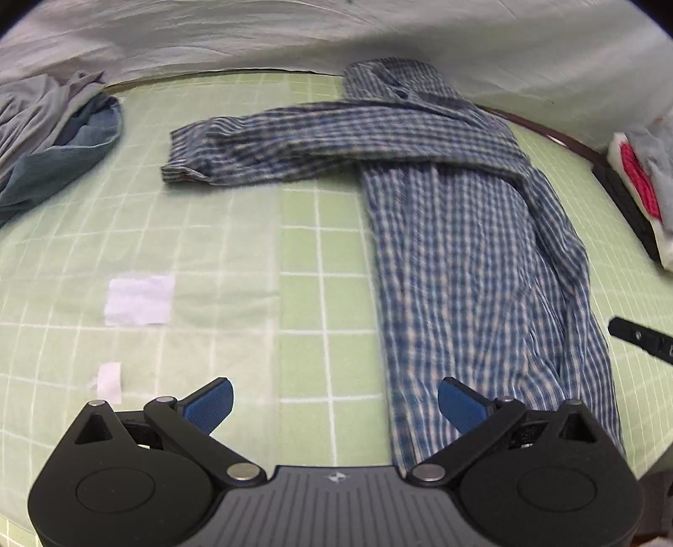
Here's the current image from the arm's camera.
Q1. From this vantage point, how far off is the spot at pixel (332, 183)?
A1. 28.8 cm.

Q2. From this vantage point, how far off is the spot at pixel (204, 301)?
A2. 20.8 cm.

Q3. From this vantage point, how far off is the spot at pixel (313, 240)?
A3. 25.1 cm.

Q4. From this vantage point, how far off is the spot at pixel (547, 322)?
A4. 24.8 cm.

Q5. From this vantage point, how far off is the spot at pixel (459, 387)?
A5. 11.6 cm.

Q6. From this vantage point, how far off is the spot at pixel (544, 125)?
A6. 48.6 cm.

